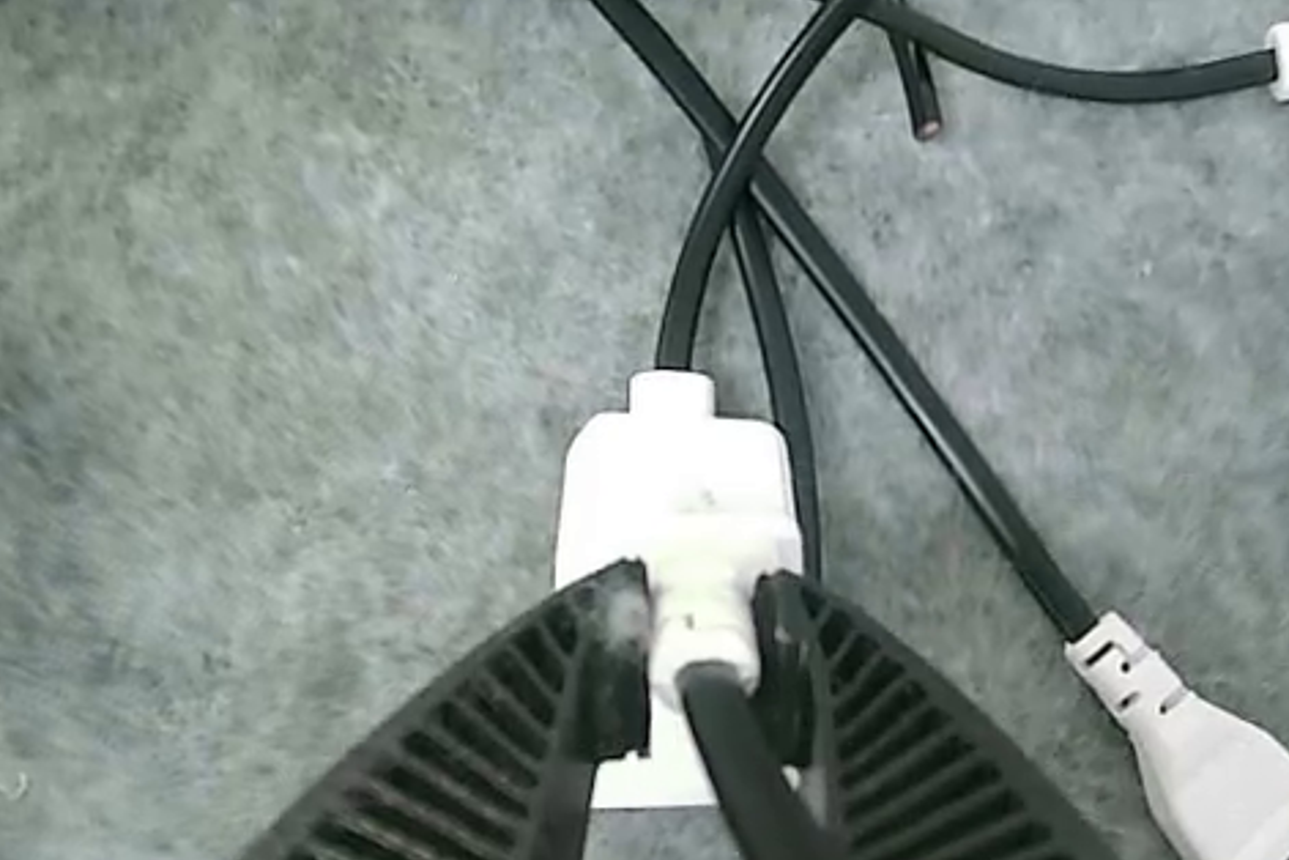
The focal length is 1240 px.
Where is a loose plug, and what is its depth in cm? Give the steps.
Pixel: (1241, 798)
Endpoints: (1172, 845), (1259, 729)
Apparent size = √((1259 − 1172)² + (845 − 729)²) = 145 px
True size ≈ 2.0 cm
Distance = focal length × true size ÷ apparent size = 1240 × 2.0 ÷ 145 = 17.1 cm
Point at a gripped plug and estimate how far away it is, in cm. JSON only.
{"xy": [699, 647], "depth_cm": 11.9}
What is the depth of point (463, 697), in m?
0.11
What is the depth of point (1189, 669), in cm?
18.2
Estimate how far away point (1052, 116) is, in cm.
19.3
